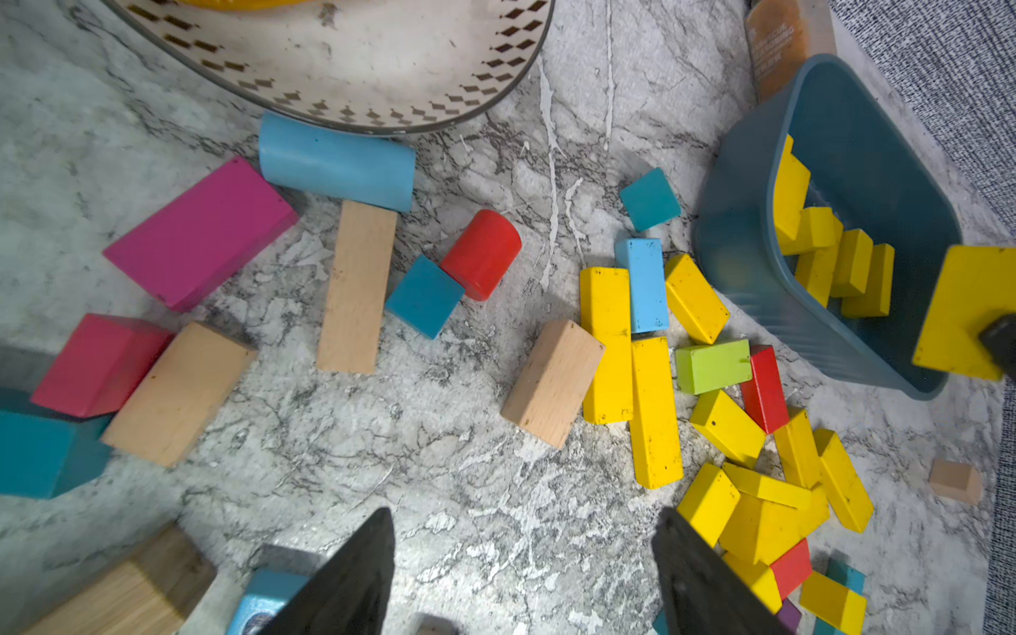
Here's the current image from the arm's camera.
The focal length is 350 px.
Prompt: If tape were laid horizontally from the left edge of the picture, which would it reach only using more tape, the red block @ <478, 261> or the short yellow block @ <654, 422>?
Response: the short yellow block

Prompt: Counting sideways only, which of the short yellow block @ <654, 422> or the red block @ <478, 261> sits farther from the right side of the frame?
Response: the red block

